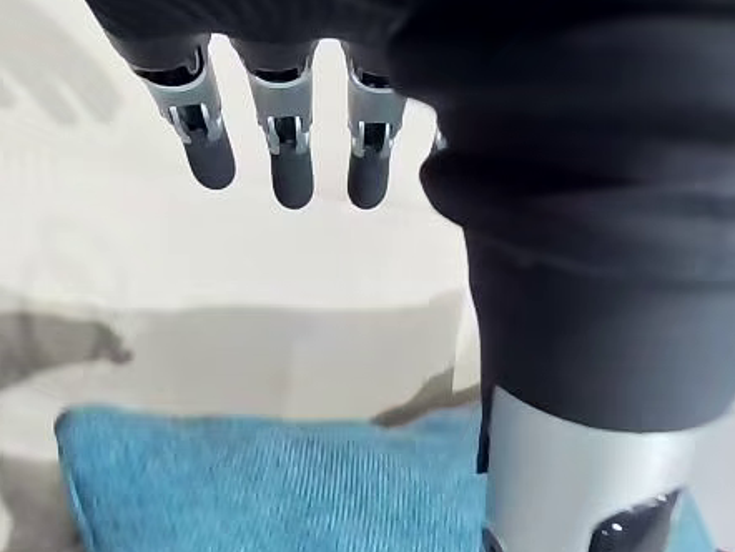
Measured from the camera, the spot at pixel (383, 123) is 14.9 cm away.
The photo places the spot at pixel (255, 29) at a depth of 7.8 cm.
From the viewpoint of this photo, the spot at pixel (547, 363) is 6.4 cm away.
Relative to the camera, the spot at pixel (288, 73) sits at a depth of 12.8 cm.
